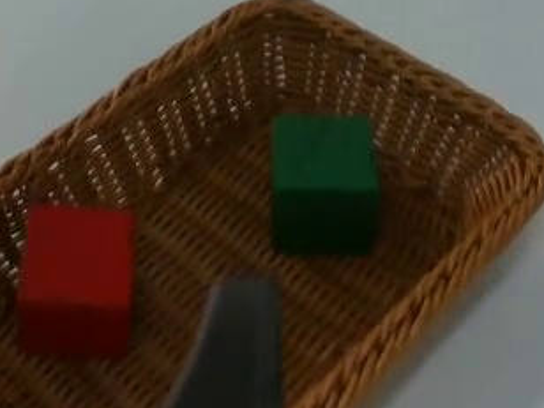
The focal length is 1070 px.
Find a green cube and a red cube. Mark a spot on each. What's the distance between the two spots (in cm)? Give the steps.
Green cube: pixel (325, 179), depth: about 50.5 cm
Red cube: pixel (78, 258), depth: about 47.4 cm
Gap across the image: about 11.7 cm
Depth gap = 50.5 - 47.4 = 3.1 cm
Distance = sqrt(gap across the image^2 + depth gap^2) = sqrt(11.7^2 + 3.1^2) = 12.1 cm
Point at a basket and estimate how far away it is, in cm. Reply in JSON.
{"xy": [172, 147], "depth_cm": 57.5}
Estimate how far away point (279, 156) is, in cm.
51.7
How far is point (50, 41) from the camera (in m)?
0.674
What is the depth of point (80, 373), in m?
0.493
